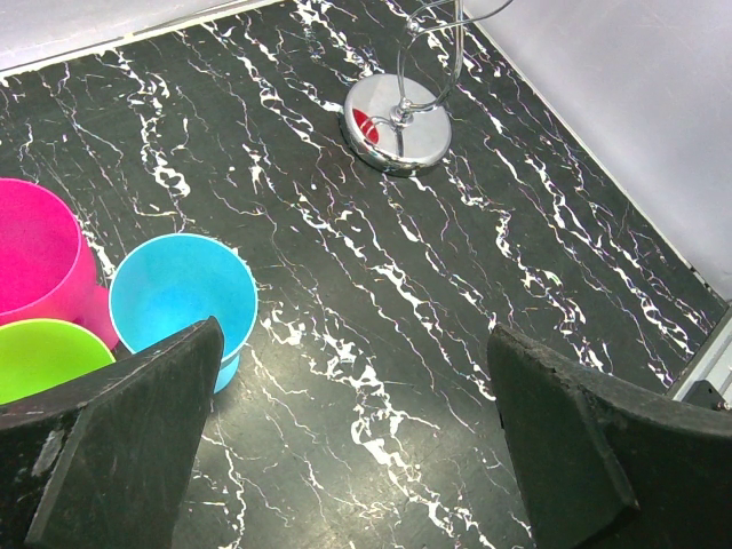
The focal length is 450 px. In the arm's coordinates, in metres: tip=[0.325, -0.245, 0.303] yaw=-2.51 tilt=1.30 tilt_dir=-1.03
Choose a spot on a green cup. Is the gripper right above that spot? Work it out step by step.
Green cup: pixel (47, 353)
Spot straight below the gripper: (258, 421)
Offset right in the picture ≈ -0.134 m
Offset up in the picture ≈ 0.018 m
Picture right, in the arm's axes = (cos(yaw), sin(yaw)) = (cos(-2.51), sin(-2.51)) = (-0.807, -0.590)
Picture up, in the arm's axes = (-sin(yaw), cos(yaw)) = (0.590, -0.807)
Move = offset right * picture right + offset up * picture up = -0.134 * (-0.807, -0.590) + 0.018 * (0.590, -0.807) = (0.119, 0.065) m
New position = tip + move = (0.325, -0.245) + (0.119, 0.065) = (0.444, -0.180) m
Length of the move = sqrt(0.119^2 + 0.065^2) = 0.136 m
Lined up (within 0.02 m)? 0.136 >= 0.02, so no
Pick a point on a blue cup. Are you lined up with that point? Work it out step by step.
Blue cup: pixel (178, 279)
Spot straight below the gripper: (258, 421)
Offset right in the picture ≈ -0.075 m
Offset up in the picture ≈ 0.082 m
Picture right, in the arm's axes = (cos(yaw), sin(yaw)) = (cos(-2.51), sin(-2.51)) = (-0.807, -0.590)
Picture up, in the arm's axes = (-sin(yaw), cos(yaw)) = (0.590, -0.807)
Move = offset right * picture right + offset up * picture up = -0.075 * (-0.807, -0.590) + 0.082 * (0.590, -0.807) = (0.109, -0.022) m
New position = tip + move = (0.325, -0.245) + (0.109, -0.022) = (0.434, -0.267) m
Length of the move = sqrt(0.109^2 + (-0.022)^2) = 0.111 m
Lined up (within 0.02 m)? 0.111 >= 0.02, so no
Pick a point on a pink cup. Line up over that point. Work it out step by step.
Pink cup: pixel (47, 260)
Spot straight below the gripper: (258, 421)
Offset right in the picture ≈ -0.170 m
Offset up in the picture ≈ 0.097 m
Picture right, in the arm's axes = (cos(yaw), sin(yaw)) = (cos(-2.51), sin(-2.51)) = (-0.807, -0.590)
Picture up, in the arm's axes = (-sin(yaw), cos(yaw)) = (0.590, -0.807)
Move = offset right * picture right + offset up * picture up = -0.170 * (-0.807, -0.590) + 0.097 * (0.590, -0.807) = (0.194, 0.022) m
New position = tip + move = (0.325, -0.245) + (0.194, 0.022) = (0.519, -0.223) m
Length of the move = sqrt(0.194^2 + 0.022^2) = 0.195 m
Lined up already (within 0.02 m)? 0.195 >= 0.02, so no
